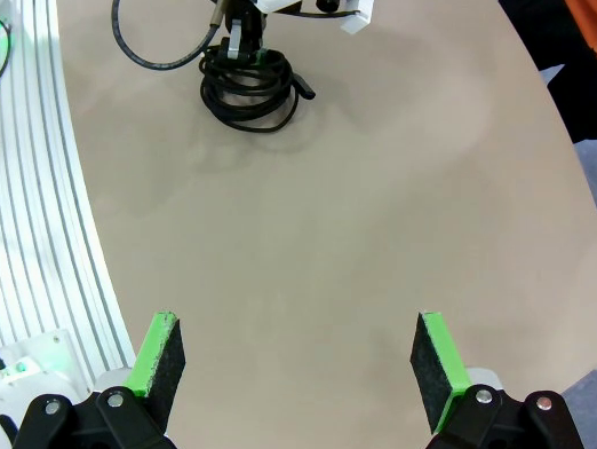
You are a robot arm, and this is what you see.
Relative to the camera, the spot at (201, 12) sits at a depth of 46.8cm.
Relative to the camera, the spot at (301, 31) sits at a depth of 47.0cm.
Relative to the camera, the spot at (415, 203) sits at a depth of 44.6cm.
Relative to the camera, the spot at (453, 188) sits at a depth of 45.1cm.
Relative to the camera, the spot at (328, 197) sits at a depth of 44.2cm.
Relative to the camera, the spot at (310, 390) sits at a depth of 41.3cm.
